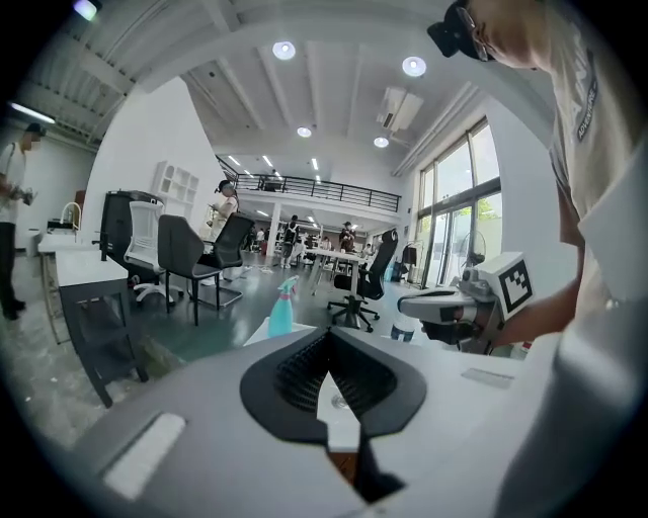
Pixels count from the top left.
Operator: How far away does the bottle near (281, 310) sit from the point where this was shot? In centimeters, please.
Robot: 45.4 cm
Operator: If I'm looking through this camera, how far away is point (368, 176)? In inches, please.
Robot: 234.9 in
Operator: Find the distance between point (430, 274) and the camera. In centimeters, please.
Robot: 393.4 cm
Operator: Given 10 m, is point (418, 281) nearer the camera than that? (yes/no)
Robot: yes
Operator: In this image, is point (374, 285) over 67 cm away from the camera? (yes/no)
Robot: yes
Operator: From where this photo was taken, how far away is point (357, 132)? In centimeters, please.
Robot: 505.4 cm
